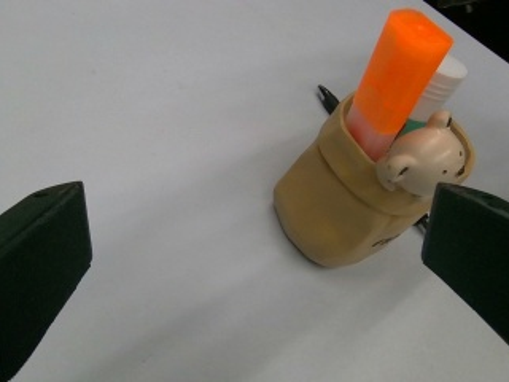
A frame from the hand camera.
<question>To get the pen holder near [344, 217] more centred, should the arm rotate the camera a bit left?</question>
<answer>no</answer>
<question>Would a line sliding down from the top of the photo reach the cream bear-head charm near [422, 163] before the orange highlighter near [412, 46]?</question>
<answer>no</answer>
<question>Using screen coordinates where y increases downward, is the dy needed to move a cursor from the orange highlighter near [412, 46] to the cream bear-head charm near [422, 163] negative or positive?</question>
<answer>positive</answer>
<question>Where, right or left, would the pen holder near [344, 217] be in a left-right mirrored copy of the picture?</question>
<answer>left</answer>
